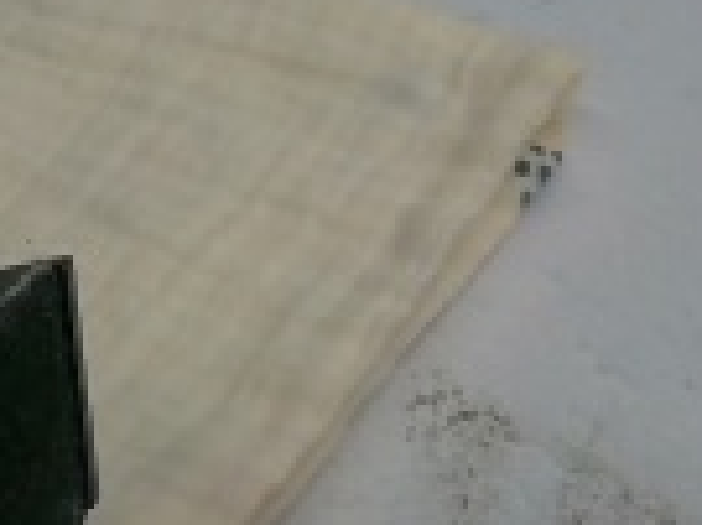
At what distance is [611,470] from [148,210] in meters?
0.096

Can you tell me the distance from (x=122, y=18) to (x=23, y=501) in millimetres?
167

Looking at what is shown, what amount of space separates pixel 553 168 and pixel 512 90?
17 mm

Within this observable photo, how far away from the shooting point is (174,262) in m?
0.201

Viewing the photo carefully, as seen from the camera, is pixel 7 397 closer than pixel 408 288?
Yes

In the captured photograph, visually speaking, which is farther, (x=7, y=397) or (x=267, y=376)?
(x=267, y=376)

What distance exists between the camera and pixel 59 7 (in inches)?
9.60

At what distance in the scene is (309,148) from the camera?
0.218m

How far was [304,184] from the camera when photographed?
8.36 inches

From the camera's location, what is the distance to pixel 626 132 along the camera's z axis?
22.1cm

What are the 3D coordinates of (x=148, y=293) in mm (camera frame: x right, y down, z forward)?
(-34, 5, 196)

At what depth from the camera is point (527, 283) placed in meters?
0.197

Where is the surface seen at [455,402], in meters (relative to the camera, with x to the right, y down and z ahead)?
(0.017, 0.023, 0.182)

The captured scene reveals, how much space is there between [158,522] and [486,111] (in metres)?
0.099

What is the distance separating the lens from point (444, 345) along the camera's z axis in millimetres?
189

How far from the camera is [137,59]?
23.6 cm

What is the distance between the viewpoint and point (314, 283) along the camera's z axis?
196mm

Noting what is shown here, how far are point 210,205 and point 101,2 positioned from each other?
6.0cm

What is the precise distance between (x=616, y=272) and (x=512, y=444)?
0.134 ft

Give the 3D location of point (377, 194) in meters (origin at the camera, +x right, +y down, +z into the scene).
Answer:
(0.005, -0.012, 0.208)
